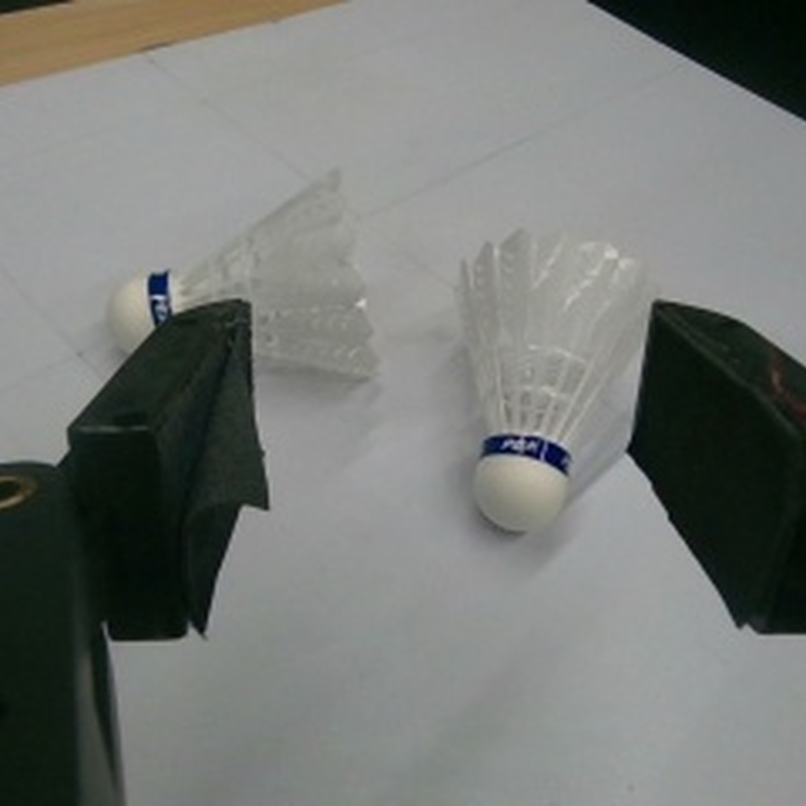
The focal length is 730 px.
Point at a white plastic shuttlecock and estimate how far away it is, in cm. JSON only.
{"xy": [555, 293], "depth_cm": 20.3}
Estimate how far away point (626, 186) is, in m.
0.340
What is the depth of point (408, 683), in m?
0.177
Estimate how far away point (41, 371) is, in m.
0.217
